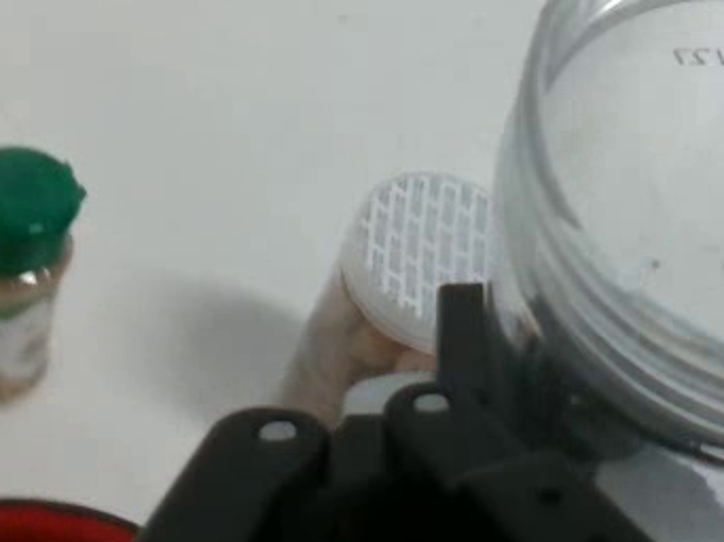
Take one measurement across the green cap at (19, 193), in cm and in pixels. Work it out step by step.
Real size ≈ 4.0 cm
Edges: (19, 147), (19, 274)
Size in the image = 274 − 147 = 127 px
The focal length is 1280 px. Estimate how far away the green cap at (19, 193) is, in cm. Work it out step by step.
Depth = focal length × real size / size in the image = 1280 × 4.0 / 127 = 40.3 cm
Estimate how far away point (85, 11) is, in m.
0.590
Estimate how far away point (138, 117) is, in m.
0.563
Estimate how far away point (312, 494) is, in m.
0.135
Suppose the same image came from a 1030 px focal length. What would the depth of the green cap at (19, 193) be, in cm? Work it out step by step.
Depth = focal length × real size / size in the image = 1030 × 4.0 / 127 = 32.4 cm
